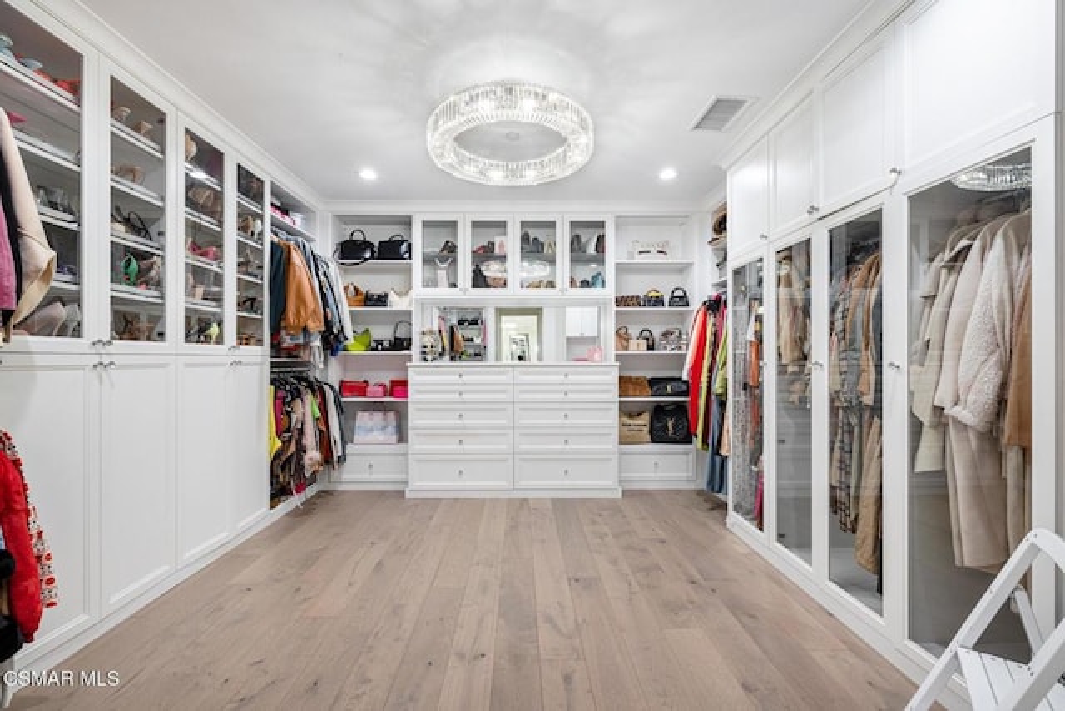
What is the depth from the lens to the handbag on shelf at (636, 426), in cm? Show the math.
Edges: (634, 413), (634, 444)
Physical span across the line of sight: about 27.1 cm
Span in the image = 444 - 413 = 31 px
Focal length: about 470 px
Depth = focal length * physical span / span in the image = 470 * 27.1 / 31 = 410.9 cm
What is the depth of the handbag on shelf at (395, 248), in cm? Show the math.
Edges: (376, 247), (411, 247)
Physical span across the line of sight: about 31.0 cm
Span in the image = 411 - 376 = 35 px
Depth = focal length * physical span / span in the image = 470 * 31.0 / 35 = 416.3 cm
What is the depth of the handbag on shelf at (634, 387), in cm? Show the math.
Edges: (618, 387), (650, 387)
Physical span across the line of sight: about 28.3 cm
Span in the image = 650 - 618 = 32 px
Depth = focal length * physical span / span in the image = 470 * 28.3 / 32 = 415.7 cm
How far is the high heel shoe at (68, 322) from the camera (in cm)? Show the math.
Edges: (69, 303), (69, 337)
Physical span across the line of sight: about 13.1 cm
Span in the image = 337 - 303 = 34 px
Depth = focal length * physical span / span in the image = 470 * 13.1 / 34 = 181.1 cm
